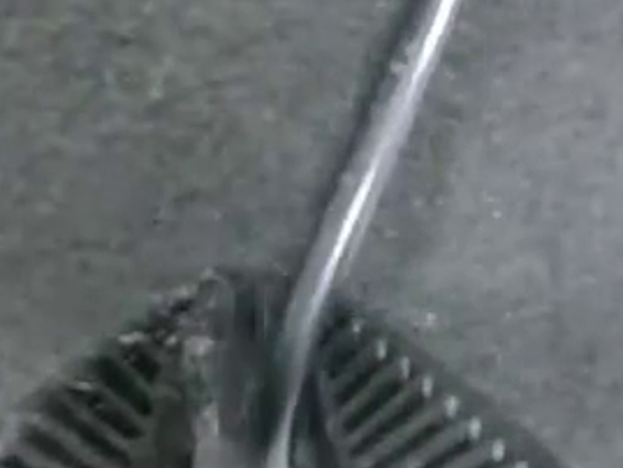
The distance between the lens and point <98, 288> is 12.2cm.
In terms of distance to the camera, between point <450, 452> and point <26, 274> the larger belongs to point <26, 274>.
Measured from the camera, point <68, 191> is 11.6cm away.
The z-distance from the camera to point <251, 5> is 10.7cm.
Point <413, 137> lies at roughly 11.4cm from the camera.
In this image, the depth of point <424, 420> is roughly 10.4cm.
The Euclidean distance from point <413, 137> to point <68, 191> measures 3.8cm.
